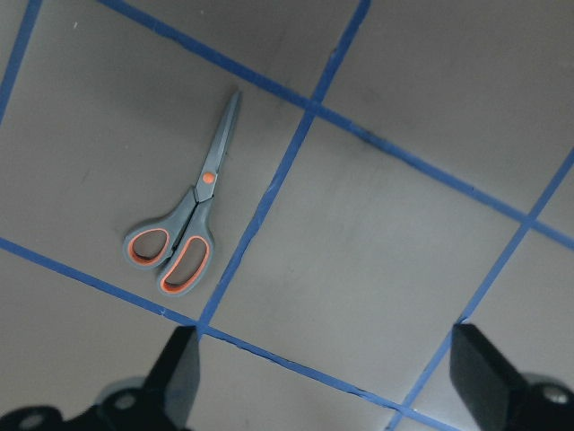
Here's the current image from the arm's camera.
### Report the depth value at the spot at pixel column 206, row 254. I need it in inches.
That's 15.1in.

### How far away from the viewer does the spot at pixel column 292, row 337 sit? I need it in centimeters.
Approximately 41.8cm.

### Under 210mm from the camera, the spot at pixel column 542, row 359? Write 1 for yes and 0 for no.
0

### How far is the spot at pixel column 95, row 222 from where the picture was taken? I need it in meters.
The depth is 0.386m.

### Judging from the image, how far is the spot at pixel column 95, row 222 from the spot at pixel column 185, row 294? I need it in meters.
It's about 0.107m.

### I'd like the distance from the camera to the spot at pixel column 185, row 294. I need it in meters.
Estimated at 0.400m.

